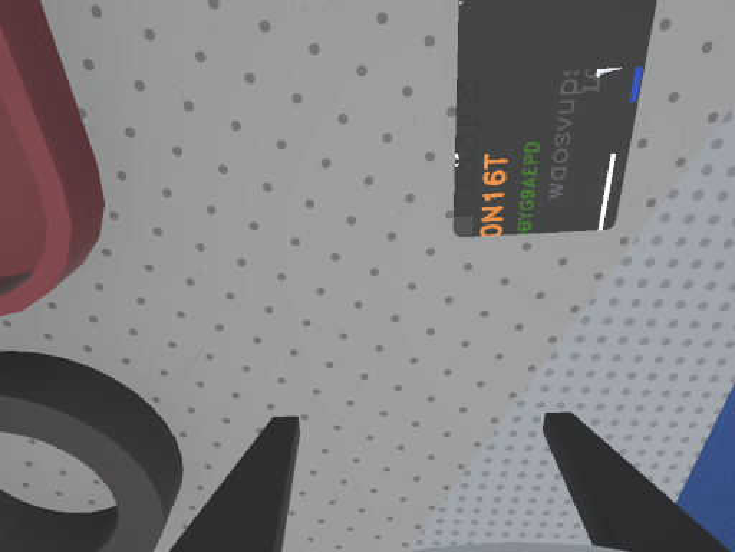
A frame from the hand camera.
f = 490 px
Which direction, left or right, aligns the end effector with the card?
a: left b: right
b: right
how far sideways is the roll of tape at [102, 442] from the tool tip
a: 10.6 cm right b: 10.6 cm left
b: 10.6 cm left
Which is closer to the manipulator's fingertips, the surface at [23, 270] or the surface at [619, 40]?
a: the surface at [23, 270] b: the surface at [619, 40]
b: the surface at [619, 40]
In 3D, how far are the fingertips from the surface at [732, 312]?
a: 30.3 cm b: 7.7 cm c: 15.2 cm
c: 15.2 cm
From the end effector's own viewpoint, up or down to point at the card?
a: down b: up
b: up
the depth at the roll of tape?
a: 29.8 cm b: 18.0 cm
b: 18.0 cm
